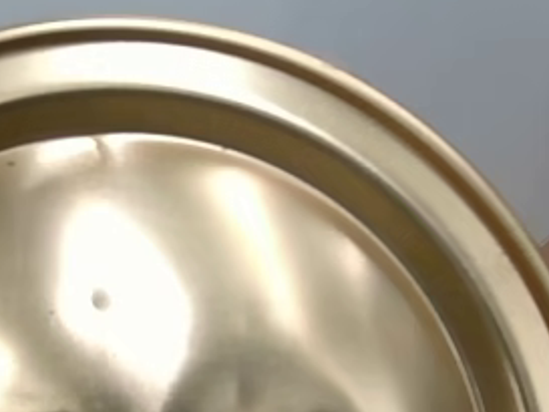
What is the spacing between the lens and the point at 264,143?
5.93 inches

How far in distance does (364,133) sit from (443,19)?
42.8 cm

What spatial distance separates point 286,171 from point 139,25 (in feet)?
0.129

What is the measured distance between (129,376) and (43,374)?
0.016 metres

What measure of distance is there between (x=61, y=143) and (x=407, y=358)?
77 mm

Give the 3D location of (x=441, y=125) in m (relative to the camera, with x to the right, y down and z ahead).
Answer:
(0.119, -0.057, 0.591)

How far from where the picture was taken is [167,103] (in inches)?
5.81

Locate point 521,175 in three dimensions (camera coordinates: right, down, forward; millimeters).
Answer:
(201, -23, 671)

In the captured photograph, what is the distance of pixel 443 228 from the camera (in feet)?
0.483

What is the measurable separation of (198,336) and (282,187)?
33 millimetres

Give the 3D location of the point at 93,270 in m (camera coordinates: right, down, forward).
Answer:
(-0.034, 0.012, 0.144)

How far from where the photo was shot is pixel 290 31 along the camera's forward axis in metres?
0.478

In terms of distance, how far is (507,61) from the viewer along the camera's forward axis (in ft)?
1.992

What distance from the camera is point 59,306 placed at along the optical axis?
0.142 meters

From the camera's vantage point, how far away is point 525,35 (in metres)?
0.607

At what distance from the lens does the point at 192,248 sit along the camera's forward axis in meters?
0.146

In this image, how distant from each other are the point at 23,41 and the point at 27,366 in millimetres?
61

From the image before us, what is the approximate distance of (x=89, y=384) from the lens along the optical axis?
0.140 metres
